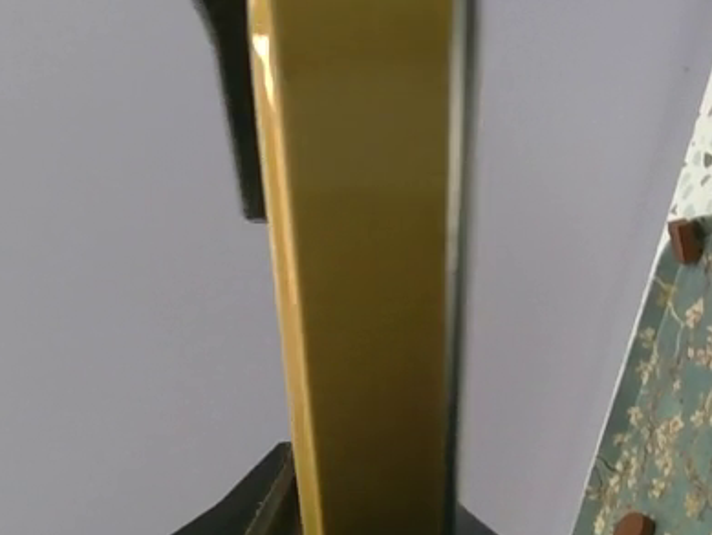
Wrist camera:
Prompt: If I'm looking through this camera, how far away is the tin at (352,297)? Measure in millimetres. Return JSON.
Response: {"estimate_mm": 65}

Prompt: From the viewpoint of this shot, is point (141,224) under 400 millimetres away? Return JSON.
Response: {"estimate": false}

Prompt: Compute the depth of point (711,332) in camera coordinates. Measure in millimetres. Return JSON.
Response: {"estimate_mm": 535}

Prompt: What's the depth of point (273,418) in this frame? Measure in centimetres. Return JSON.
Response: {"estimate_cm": 63.6}

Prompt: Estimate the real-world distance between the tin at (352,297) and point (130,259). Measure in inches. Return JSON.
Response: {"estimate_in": 23.2}

